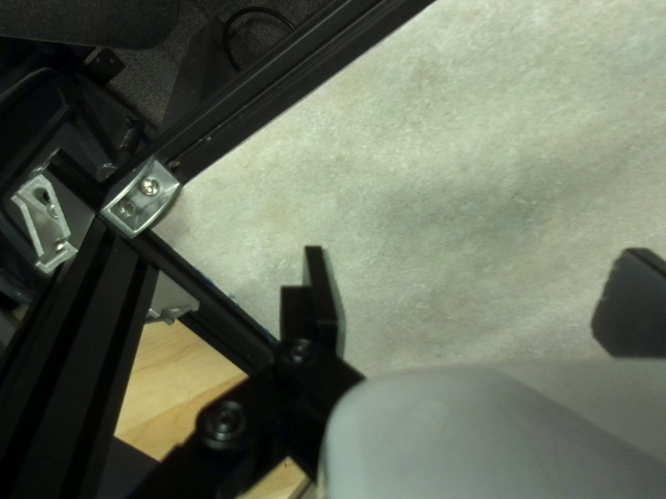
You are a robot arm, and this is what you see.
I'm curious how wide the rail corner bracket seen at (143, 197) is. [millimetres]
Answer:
20 mm
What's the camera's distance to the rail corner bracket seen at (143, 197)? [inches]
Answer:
8.9 in
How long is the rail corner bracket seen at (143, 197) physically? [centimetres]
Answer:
3.5 cm
